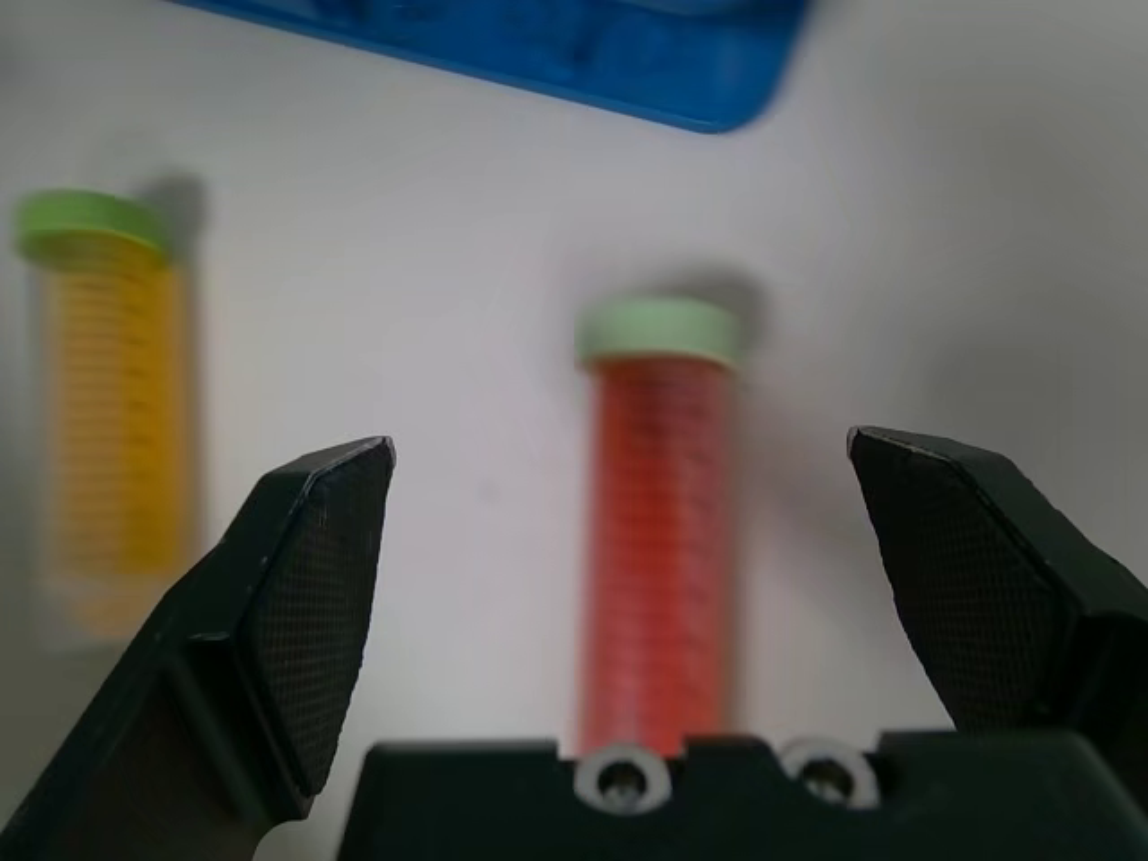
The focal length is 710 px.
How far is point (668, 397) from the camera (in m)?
0.142
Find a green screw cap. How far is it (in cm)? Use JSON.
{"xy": [652, 323], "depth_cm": 14.0}
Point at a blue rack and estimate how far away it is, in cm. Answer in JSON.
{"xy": [704, 70], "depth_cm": 16.8}
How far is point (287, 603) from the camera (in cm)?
6.8
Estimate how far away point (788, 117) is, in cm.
16.5
